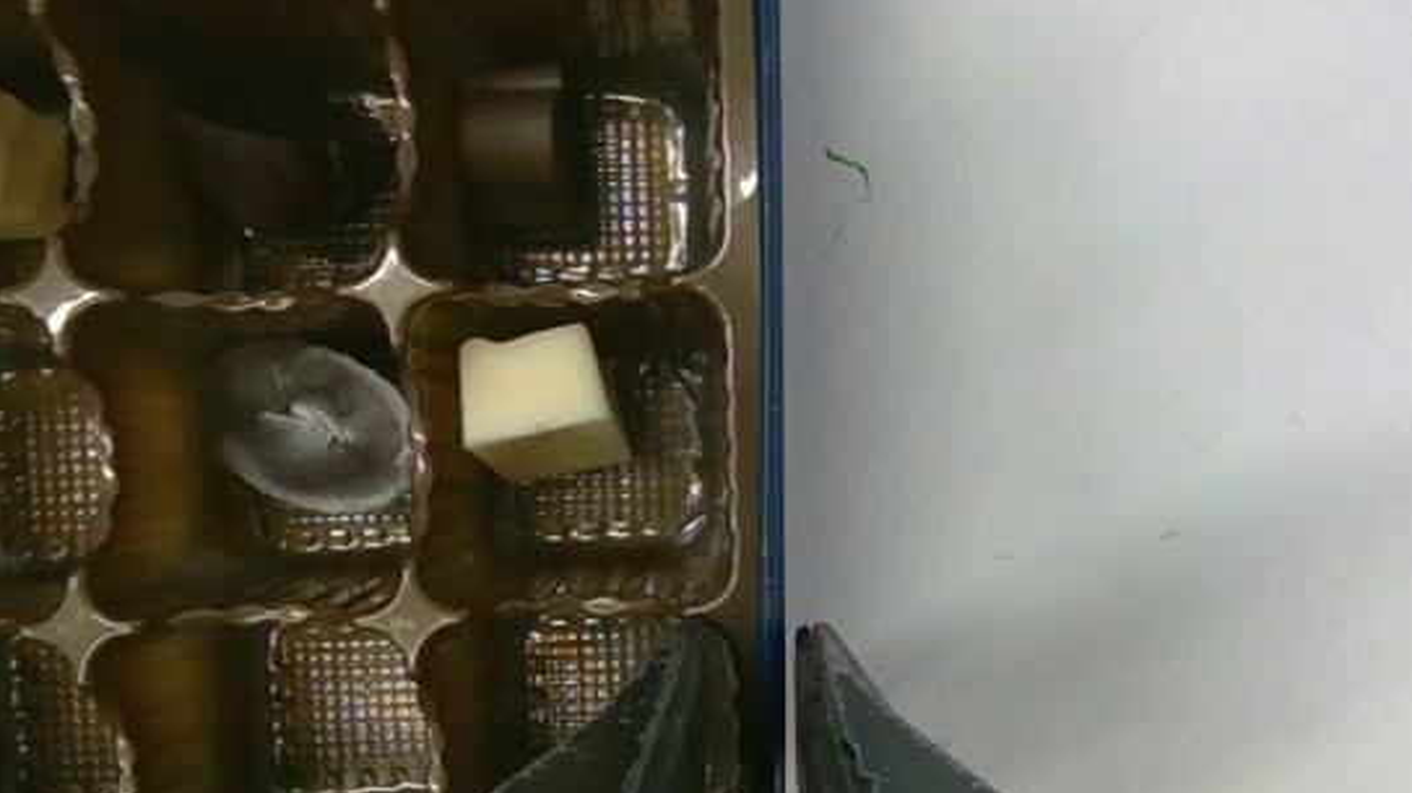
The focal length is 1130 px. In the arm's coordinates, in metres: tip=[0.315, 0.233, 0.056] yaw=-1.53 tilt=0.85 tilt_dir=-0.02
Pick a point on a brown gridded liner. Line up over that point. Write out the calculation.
Brown gridded liner: at (170, 620)
Spot straight below the gripper: (747, 644)
Offset right in the picture ≈ -0.080 m
Offset up in the picture ≈ 0.002 m
Picture right, in the arm's axes = (cos(yaw), sin(yaw)) = (cos(-1.53), sin(-1.53)) = (0.041, -0.999)
Picture up, in the arm's axes = (-sin(yaw), cos(yaw)) = (0.999, 0.041)
Move = offset right × picture right + offset up × picture up = -0.080 × (0.041, -0.999) + 0.002 × (0.999, 0.041) = (-0.001, 0.080) m
New position = tip + move = (0.315, 0.233) + (-0.001, 0.080) = (0.314, 0.313) m
Distance to move = √((-0.001)² + 0.080²) = 0.080 m
Lined up before moving (within 0.02 m)? 0.080 ≥ 0.02, so no
